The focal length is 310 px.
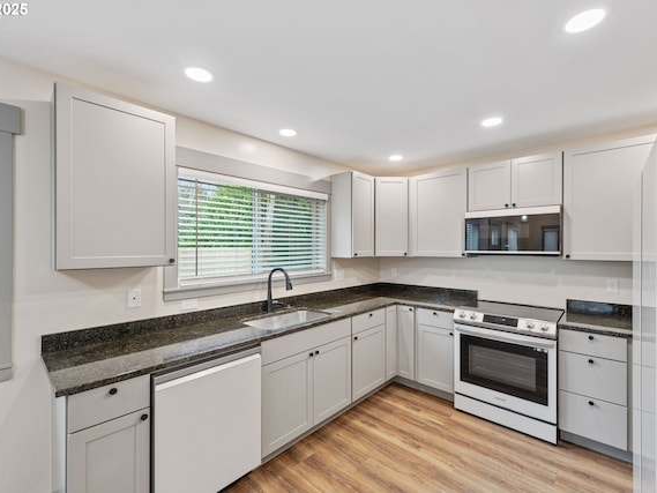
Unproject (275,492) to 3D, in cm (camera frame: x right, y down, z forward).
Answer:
(-32, 149, 189)

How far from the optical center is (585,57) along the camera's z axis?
149cm

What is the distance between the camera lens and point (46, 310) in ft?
5.84

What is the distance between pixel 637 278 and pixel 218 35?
2.25 m

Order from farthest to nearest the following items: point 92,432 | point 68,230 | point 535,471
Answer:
point 535,471, point 68,230, point 92,432

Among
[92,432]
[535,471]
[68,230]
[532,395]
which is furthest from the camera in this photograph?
[532,395]

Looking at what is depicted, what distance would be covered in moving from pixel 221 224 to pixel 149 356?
1157mm

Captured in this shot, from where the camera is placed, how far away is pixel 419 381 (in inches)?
123

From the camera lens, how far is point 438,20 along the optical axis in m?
1.28

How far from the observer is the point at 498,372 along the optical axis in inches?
99.5

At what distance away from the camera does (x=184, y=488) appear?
65.1 inches

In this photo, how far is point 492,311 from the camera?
2751mm

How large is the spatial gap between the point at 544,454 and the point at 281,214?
2.85 meters

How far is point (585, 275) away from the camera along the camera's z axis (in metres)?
2.60

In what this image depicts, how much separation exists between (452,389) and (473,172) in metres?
2.14

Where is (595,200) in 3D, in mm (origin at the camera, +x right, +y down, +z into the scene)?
(2140, -371, 2345)

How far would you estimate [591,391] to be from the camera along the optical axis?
84.4 inches

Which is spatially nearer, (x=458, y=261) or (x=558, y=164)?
(x=558, y=164)

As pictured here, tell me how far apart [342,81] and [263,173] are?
4.00 ft

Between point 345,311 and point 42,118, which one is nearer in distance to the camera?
point 42,118

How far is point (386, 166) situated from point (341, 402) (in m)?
2.68

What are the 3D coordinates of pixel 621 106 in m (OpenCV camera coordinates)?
(2.04, -0.97, 2.03)
